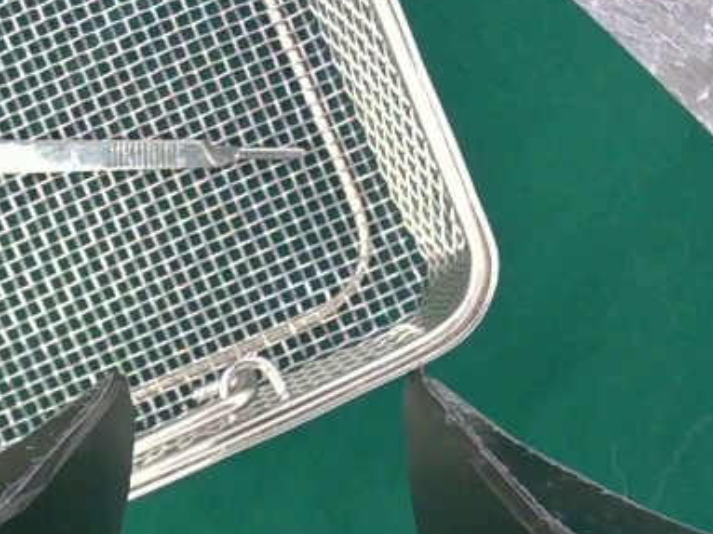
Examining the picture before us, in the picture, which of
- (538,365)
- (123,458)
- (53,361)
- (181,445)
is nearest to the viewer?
(123,458)

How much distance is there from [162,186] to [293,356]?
0.073m

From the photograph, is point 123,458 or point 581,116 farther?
point 581,116

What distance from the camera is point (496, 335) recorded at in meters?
0.290

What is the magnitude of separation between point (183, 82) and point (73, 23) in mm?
42

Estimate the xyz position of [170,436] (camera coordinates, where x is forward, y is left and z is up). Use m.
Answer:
(0.252, 0.060, -0.055)

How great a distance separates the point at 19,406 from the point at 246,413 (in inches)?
3.23

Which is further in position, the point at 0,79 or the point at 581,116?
the point at 581,116

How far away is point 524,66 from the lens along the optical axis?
29.6 centimetres

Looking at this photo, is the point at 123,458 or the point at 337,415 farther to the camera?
the point at 337,415

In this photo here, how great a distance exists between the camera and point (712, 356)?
30.4 cm

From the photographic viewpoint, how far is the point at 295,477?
27.6 centimetres

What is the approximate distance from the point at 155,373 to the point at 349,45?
130 millimetres

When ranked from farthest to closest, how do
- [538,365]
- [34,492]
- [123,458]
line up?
[538,365], [123,458], [34,492]

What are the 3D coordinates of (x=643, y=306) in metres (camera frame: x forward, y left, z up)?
(0.300, -0.102, -0.014)

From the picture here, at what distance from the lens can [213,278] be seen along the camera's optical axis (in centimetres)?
27.4

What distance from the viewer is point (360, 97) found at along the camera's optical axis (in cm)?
28.4

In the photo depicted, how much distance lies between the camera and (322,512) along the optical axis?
27.8 centimetres

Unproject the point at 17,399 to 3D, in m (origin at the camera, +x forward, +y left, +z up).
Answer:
(0.261, 0.115, -0.045)

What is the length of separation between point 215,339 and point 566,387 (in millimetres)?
126

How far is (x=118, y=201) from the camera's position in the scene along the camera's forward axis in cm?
26.9

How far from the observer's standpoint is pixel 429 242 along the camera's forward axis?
278 mm

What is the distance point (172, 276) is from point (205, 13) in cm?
9.1
